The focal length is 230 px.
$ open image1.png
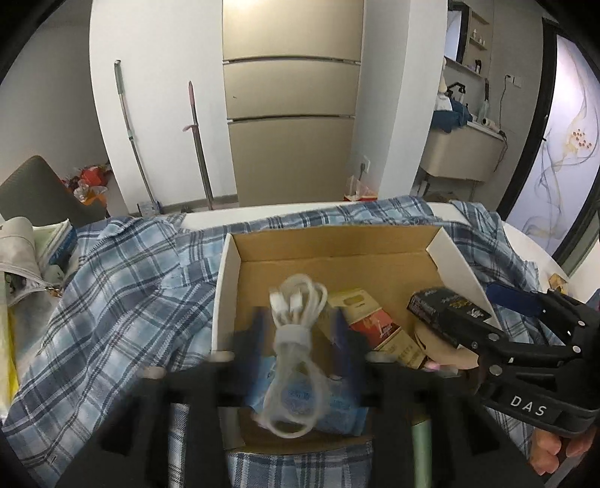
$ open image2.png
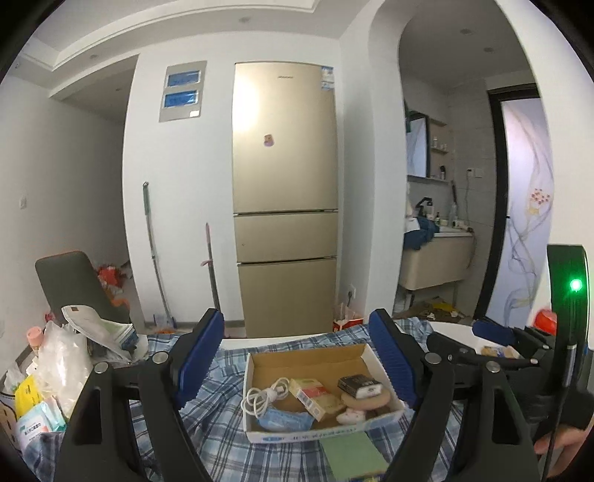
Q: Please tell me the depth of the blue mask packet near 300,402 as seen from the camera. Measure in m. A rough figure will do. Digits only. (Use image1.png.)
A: 0.12
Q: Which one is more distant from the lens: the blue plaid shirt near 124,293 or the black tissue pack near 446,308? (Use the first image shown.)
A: blue plaid shirt
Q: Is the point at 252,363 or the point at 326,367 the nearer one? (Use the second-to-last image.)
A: point at 252,363
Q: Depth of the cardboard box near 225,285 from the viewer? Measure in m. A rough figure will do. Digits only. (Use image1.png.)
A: 0.18
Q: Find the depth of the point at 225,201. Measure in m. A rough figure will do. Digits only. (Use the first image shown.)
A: 1.53
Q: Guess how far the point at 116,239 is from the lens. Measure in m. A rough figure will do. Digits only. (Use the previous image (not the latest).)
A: 0.21
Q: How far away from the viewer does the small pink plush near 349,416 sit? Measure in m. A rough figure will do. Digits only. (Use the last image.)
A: 0.27
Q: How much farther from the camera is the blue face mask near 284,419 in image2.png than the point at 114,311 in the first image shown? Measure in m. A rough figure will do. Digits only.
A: 0.10
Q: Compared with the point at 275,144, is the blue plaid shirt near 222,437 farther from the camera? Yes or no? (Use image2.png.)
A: No.
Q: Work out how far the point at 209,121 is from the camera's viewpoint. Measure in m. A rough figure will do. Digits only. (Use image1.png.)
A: 1.13
